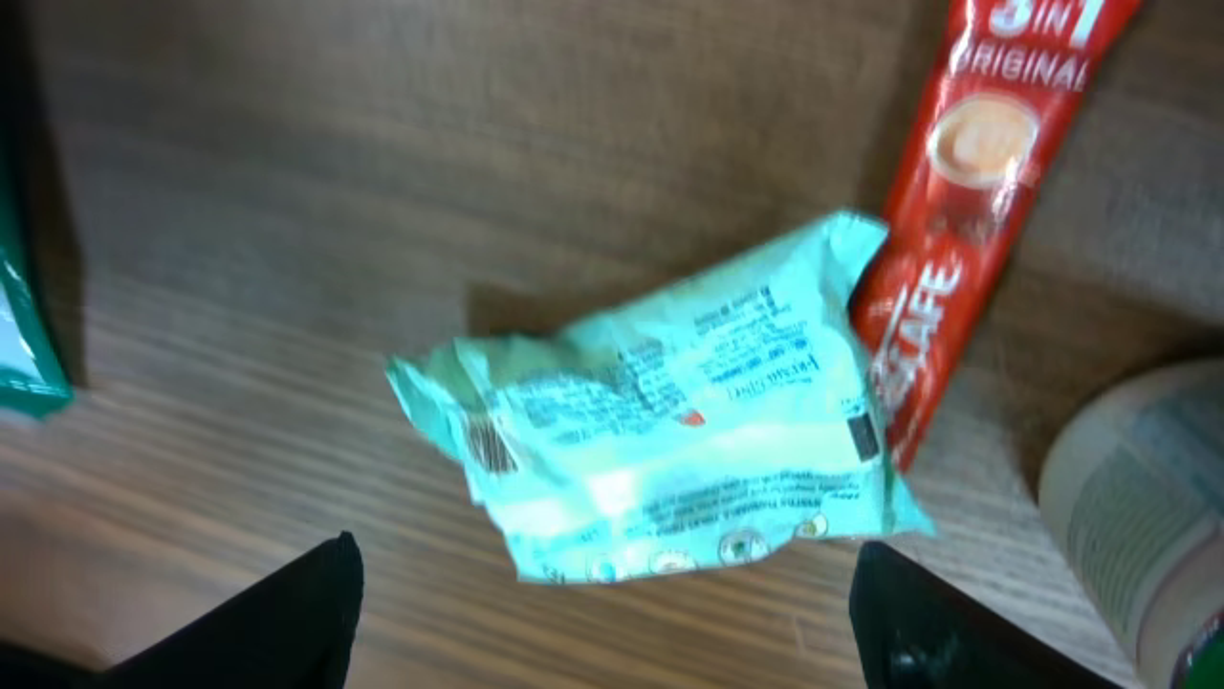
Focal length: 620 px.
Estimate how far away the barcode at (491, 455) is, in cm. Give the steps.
Actual size ≈ 1.4 cm
Endpoints: (472, 424), (502, 473)
Size in the image = √((502 − 472)² + (473 − 424)²) = 57 px
Depth = focal length × actual size ÷ size in the image = 620 × 1.4 ÷ 57 = 15.2 cm
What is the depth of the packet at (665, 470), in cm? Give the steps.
Actual size ≈ 6.7 cm
Endpoints: (636, 303), (682, 569)
Size in the image = √((682 − 636)² + (569 − 303)²) = 270 px
Depth = focal length × actual size ÷ size in the image = 620 × 6.7 ÷ 270 = 15.4 cm
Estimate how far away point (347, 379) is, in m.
0.19
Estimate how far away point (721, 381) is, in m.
0.14
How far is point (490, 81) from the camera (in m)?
0.14
